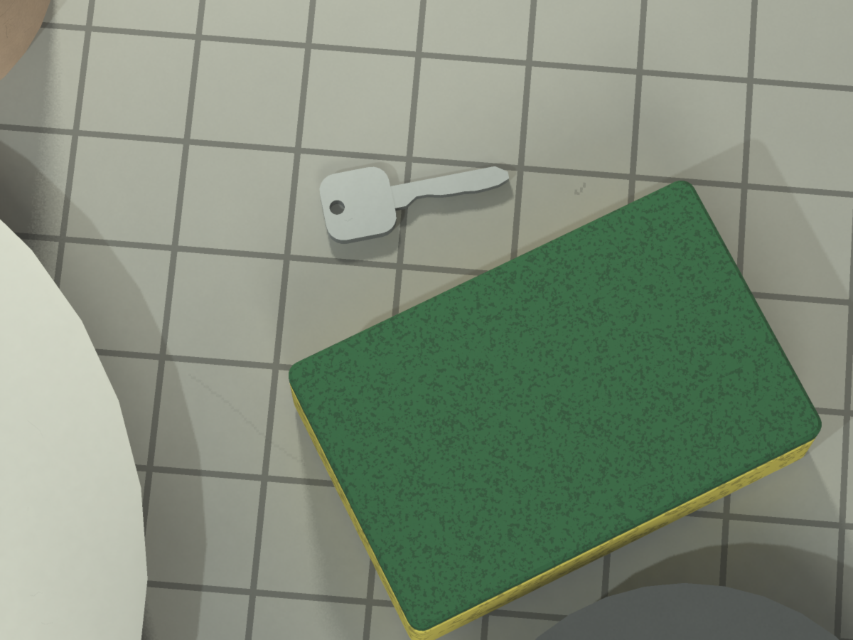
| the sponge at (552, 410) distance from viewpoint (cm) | 66.5 |
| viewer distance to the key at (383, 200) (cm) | 70.6 |
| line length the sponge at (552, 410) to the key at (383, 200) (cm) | 8.0 |
